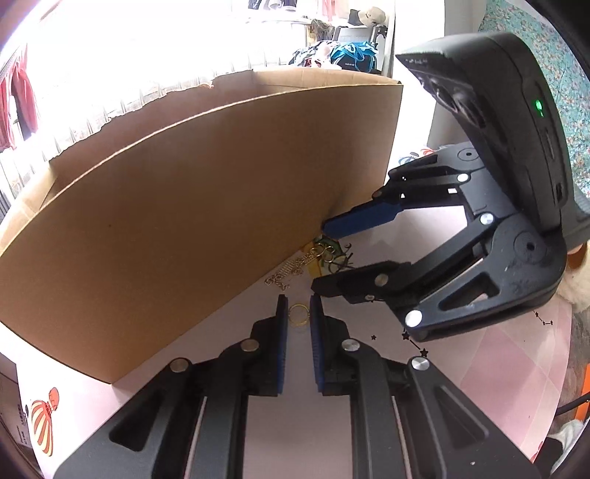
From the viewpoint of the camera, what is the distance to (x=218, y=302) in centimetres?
14.6

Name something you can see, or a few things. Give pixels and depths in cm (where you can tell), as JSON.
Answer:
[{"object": "cardboard box", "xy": [191, 206], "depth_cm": 9.7}, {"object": "chain", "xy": [287, 270]}, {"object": "separate gold ring", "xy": [297, 315]}, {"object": "white sleeve", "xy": [579, 284]}]

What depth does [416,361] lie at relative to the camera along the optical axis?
63 millimetres

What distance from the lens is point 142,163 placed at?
66 mm

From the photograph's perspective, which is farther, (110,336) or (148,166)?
(110,336)

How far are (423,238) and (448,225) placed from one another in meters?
0.042

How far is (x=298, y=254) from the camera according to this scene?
0.583 ft

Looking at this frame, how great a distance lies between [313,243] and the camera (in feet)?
0.603

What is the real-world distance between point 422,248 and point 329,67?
103.1 centimetres

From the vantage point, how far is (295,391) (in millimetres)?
110

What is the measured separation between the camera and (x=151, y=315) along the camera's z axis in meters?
0.110

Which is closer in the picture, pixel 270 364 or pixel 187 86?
pixel 270 364

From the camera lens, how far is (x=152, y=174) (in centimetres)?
7.1

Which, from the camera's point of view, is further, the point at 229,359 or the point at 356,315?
the point at 356,315

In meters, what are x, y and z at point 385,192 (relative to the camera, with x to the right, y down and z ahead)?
(0.062, -0.039, 0.145)

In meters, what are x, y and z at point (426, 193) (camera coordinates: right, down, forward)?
(0.083, -0.034, 0.123)

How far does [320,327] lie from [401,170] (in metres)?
0.122

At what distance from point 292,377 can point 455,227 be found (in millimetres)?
204
